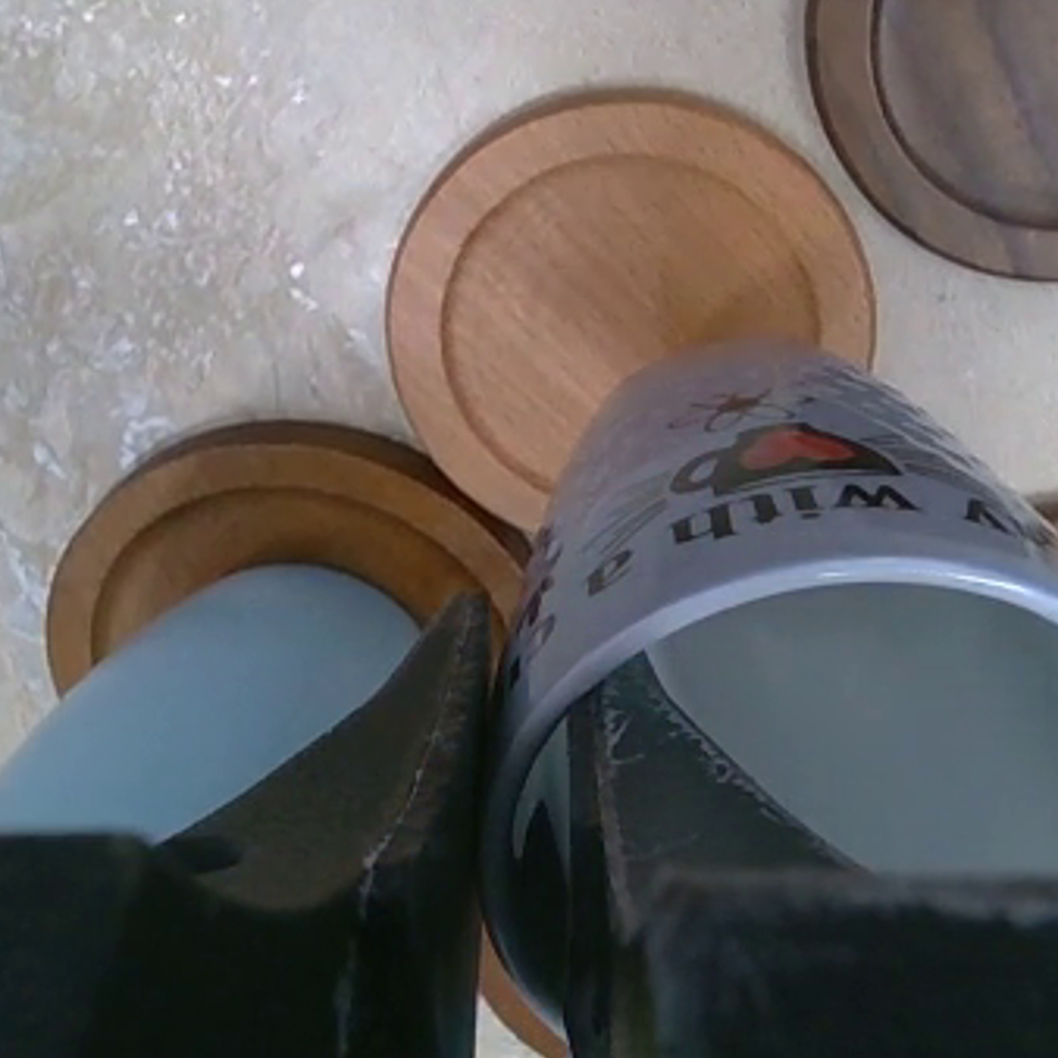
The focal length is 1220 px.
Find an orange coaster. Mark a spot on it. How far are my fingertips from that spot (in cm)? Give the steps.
Where the fingertips would meet: at (539, 622), depth ≈ 14.8 cm
Orange coaster: at (608, 236), depth ≈ 21.8 cm
Ahead = object depth - fingertip depth = 21.8 - 14.8 = 7.0 cm
Right of the fingertips ≈ 0.8 cm
Down from the fingertips ≈ -5.7 cm
Distance = √(ahead² + right² + down²) = √(7.0² + 0.8² + (-5.7)²) = 9.1 cm
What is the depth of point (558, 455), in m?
0.235
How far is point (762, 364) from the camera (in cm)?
16.4
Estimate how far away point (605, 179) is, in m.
0.214
